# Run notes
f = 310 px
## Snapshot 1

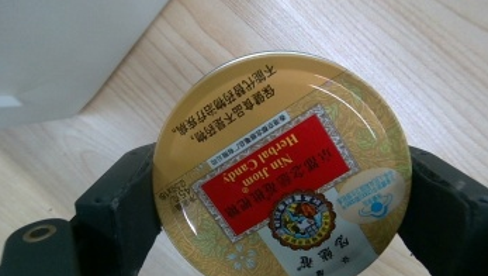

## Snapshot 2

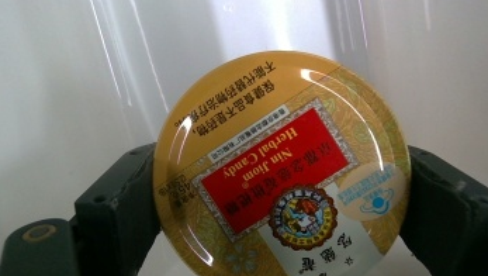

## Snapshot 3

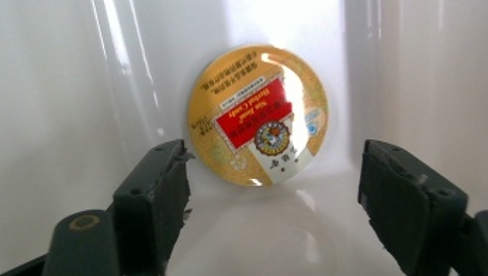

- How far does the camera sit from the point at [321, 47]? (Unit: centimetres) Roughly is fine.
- 17 cm
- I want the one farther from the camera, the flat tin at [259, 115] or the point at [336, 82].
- the point at [336, 82]
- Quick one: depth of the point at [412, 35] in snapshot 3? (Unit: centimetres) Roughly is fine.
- 17 cm
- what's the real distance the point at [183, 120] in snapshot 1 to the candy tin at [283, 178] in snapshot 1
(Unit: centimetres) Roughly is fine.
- 3 cm
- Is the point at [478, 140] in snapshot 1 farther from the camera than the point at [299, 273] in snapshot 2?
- yes
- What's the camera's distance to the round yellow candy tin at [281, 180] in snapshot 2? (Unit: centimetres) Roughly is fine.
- 8 cm
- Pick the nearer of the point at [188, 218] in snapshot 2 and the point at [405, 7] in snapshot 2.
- the point at [188, 218] in snapshot 2
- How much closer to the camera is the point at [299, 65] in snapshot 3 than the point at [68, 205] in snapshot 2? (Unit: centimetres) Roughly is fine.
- 5 cm
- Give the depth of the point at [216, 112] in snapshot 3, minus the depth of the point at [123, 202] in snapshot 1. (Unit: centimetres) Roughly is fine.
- 8 cm
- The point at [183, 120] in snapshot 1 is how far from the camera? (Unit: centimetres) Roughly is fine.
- 8 cm
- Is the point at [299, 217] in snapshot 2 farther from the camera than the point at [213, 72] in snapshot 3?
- no
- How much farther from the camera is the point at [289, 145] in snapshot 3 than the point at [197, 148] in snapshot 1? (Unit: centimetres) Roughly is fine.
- 7 cm
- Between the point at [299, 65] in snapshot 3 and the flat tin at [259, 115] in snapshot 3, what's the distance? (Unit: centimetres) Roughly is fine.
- 3 cm
